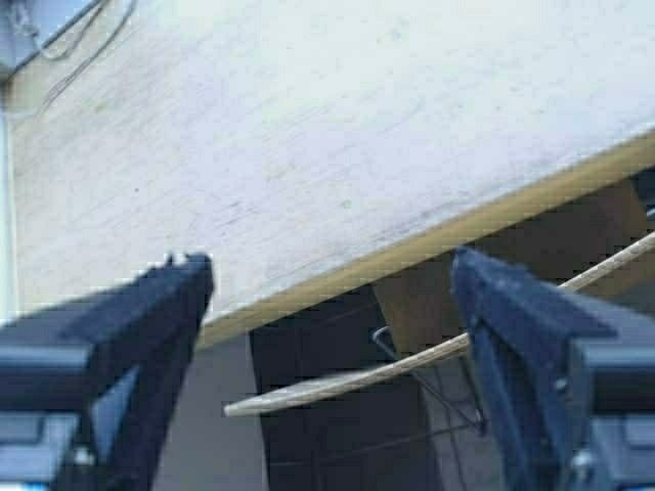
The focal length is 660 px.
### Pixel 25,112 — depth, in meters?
0.938 m

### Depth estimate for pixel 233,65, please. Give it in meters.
0.751 m

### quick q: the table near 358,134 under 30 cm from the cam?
no

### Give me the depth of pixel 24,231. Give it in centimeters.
87.4 cm

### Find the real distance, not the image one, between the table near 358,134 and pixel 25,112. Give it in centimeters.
56.6 cm

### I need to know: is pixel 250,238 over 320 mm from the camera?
yes

